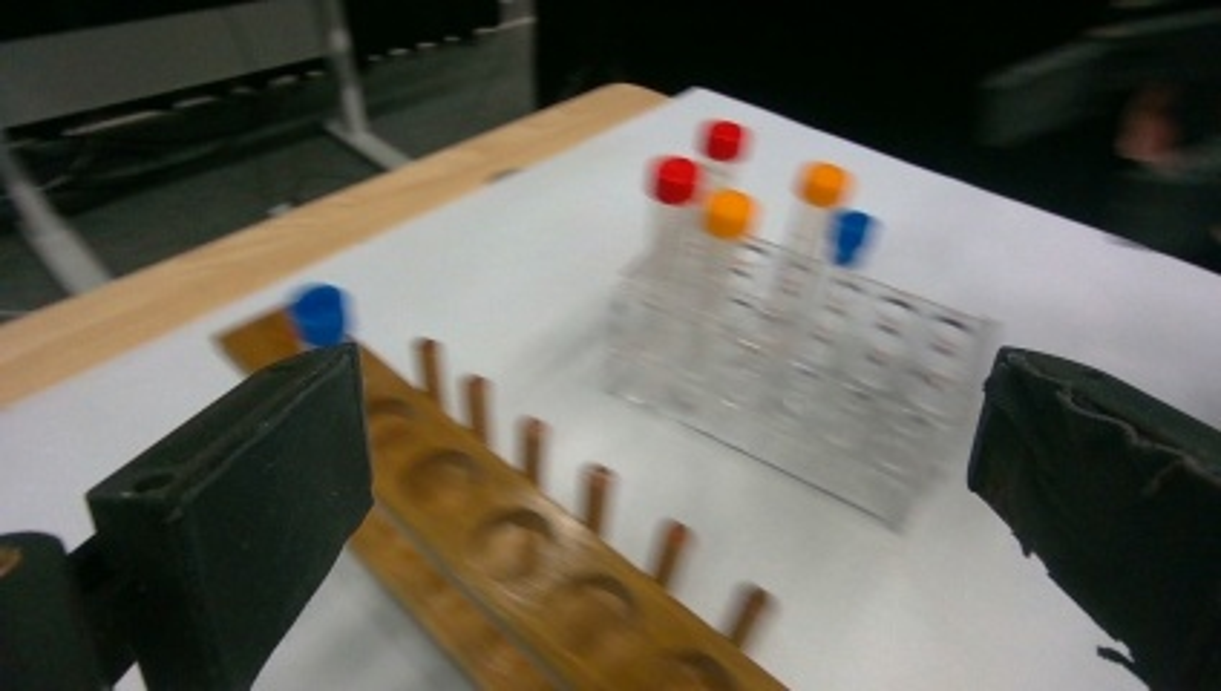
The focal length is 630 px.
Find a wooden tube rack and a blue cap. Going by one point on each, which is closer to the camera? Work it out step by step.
Wooden tube rack: at (548, 617), depth ≈ 15.7 cm
Blue cap: at (315, 309), depth ≈ 18.1 cm
Depths: 15.7 < 18.1
Closer to the camera: wooden tube rack
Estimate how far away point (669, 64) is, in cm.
143.7
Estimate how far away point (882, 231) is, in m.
0.47
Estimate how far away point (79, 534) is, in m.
0.25
